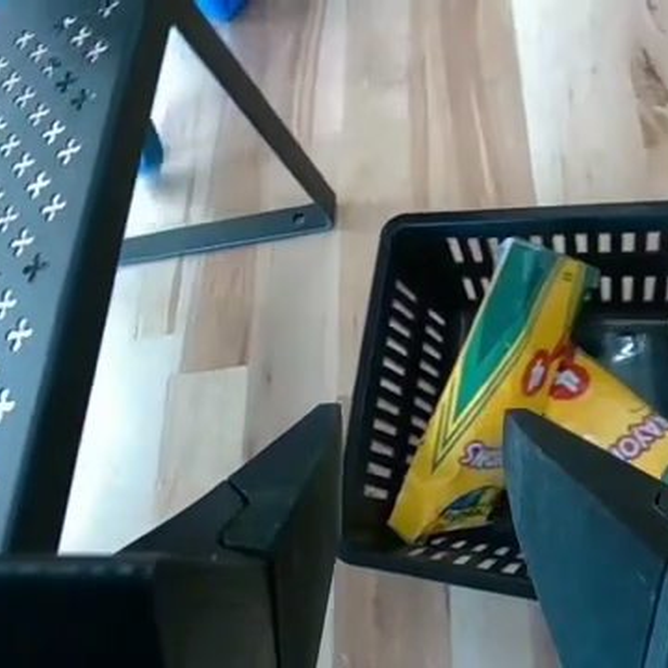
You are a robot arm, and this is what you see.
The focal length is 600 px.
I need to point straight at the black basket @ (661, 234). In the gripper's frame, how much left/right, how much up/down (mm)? 76 mm to the right, 24 mm up
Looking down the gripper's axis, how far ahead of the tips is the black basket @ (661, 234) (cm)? 8.0 cm
